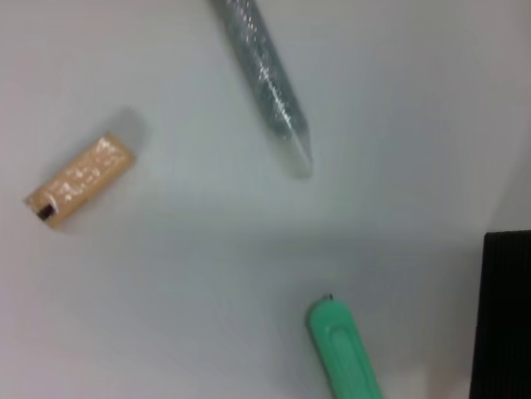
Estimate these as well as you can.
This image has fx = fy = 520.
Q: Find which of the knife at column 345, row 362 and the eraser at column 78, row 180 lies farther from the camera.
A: The knife.
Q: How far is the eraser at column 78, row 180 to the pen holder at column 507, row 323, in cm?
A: 15.7 cm.
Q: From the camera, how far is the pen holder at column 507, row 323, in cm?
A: 19.2 cm.
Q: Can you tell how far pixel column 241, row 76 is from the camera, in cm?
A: 19.1 cm.
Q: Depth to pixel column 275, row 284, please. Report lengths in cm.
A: 18.7 cm.
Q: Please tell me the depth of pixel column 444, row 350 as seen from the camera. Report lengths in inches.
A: 8.0 in.
